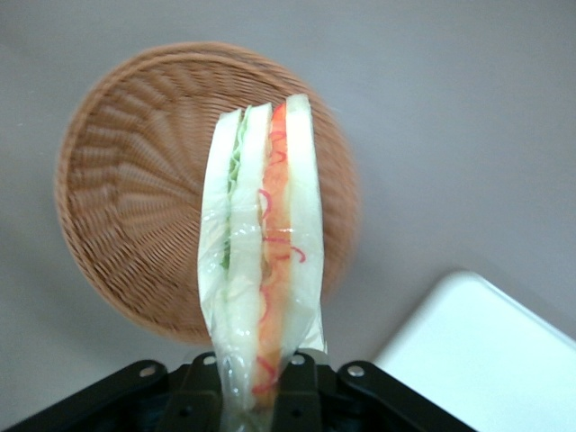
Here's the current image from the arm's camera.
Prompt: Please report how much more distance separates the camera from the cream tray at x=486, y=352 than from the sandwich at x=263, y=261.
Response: 0.277 m.

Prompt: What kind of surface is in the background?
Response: A plain, smooth grey surface

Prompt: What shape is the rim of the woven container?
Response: Round

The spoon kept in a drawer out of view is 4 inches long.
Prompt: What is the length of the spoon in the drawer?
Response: The spoon is 4 inches long.

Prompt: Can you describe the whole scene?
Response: A black gripper holds a wrapped sandwich with white bread and green and orange fillings above a round brown wicker basket. A white object with a rounded corner lies at the lower right, and everything is set against a plain grey surface.

